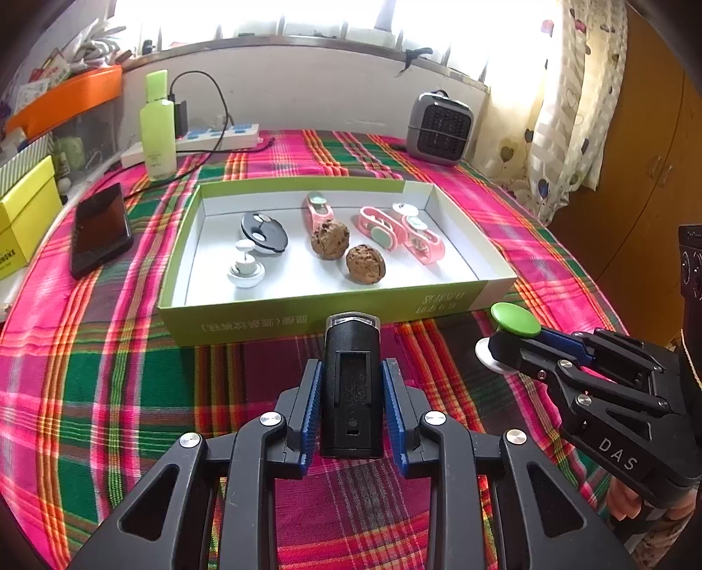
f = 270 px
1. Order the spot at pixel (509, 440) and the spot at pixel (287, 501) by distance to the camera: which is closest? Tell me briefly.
The nearer one is the spot at pixel (509, 440).
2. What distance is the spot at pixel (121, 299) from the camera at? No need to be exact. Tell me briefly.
Close to 0.15 metres.
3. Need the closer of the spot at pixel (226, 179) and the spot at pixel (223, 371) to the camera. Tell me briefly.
The spot at pixel (223, 371), I think.
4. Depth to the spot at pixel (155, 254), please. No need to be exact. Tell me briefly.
The spot at pixel (155, 254) sits about 0.19 metres away.
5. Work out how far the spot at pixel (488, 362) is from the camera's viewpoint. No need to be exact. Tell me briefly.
0.14 metres.
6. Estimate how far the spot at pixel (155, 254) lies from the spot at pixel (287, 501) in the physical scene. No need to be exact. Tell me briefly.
The distance is about 0.21 metres.
